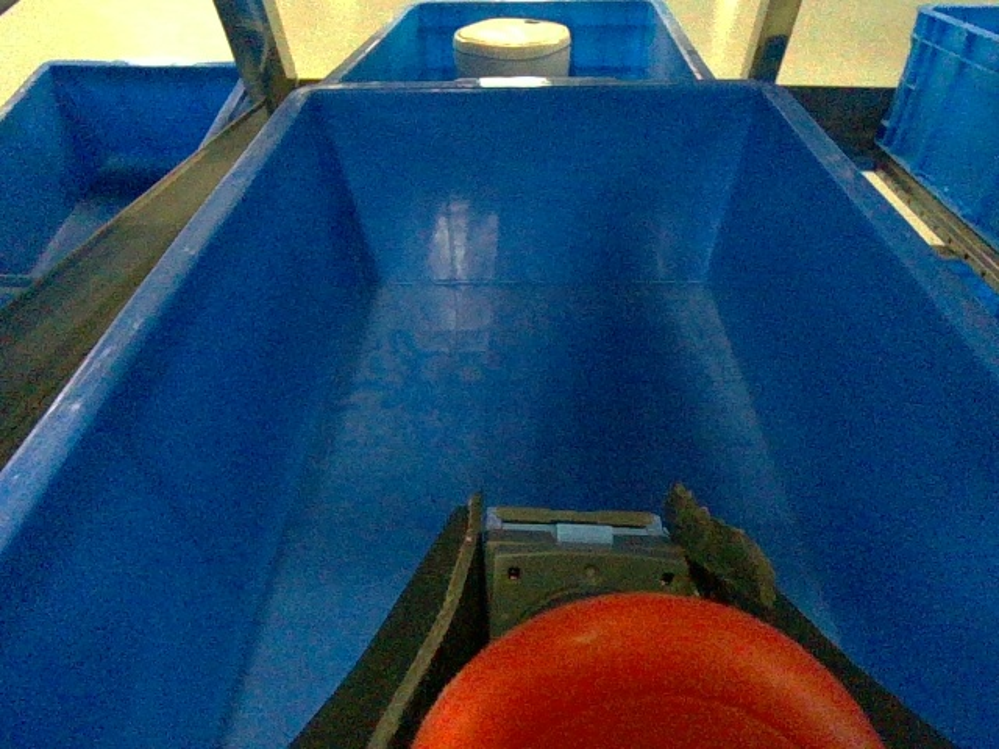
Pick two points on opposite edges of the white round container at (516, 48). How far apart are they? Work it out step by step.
True span: about 14.4 cm
Opposite edges: (455, 48), (570, 48)
Span in the image = 570 - 455 = 115 px
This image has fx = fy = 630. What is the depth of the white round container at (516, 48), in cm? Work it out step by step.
Distance = focal length * true span / span in the image = 630 * 14.4 / 115 = 78.9 cm
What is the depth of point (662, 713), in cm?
5.7
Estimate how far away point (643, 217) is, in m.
0.53
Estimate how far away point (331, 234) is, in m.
0.48
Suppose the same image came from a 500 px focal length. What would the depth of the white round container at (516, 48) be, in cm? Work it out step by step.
Distance = focal length * true span / span in the image = 500 * 14.4 / 115 = 62.6 cm
